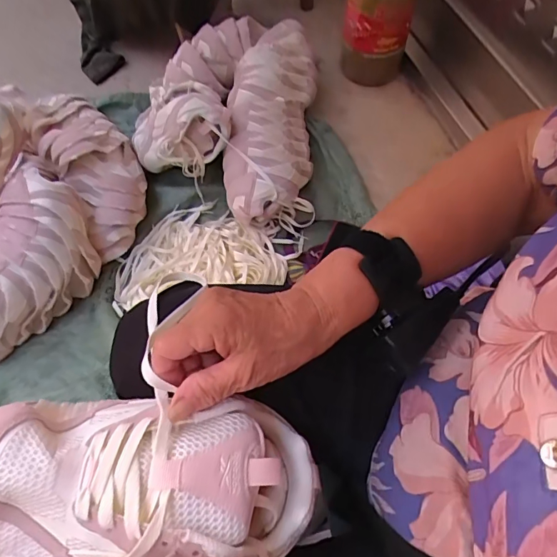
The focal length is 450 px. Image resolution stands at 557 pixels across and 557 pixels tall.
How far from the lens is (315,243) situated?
0.930 meters

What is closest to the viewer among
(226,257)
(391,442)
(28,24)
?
(391,442)

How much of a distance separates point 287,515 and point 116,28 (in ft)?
4.029

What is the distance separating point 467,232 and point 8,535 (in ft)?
1.153

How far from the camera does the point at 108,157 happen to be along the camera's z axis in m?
0.875

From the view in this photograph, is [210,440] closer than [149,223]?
Yes

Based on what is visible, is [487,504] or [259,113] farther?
[259,113]

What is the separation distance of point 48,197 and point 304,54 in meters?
0.706

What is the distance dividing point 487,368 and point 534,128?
161 mm

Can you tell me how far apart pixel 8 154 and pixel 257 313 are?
0.702m

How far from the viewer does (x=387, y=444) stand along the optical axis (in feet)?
1.093

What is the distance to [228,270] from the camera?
0.839 m

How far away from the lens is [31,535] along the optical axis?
0.268 meters

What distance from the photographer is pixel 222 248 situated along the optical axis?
87.9cm

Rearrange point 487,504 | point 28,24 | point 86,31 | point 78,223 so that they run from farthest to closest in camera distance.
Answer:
point 86,31 → point 28,24 → point 78,223 → point 487,504

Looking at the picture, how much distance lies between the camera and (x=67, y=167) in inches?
32.19

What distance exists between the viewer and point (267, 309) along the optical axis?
11.12 inches

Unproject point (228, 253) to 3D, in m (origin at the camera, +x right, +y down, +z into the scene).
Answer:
(-0.099, -0.048, 0.883)

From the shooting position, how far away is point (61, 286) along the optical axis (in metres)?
0.781

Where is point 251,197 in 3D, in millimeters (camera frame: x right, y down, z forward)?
(-51, -155, 862)

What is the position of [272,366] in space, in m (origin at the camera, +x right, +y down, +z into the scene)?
(-0.004, 0.054, 0.277)

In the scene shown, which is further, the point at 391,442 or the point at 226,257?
the point at 226,257

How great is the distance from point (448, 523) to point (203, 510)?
14.6cm
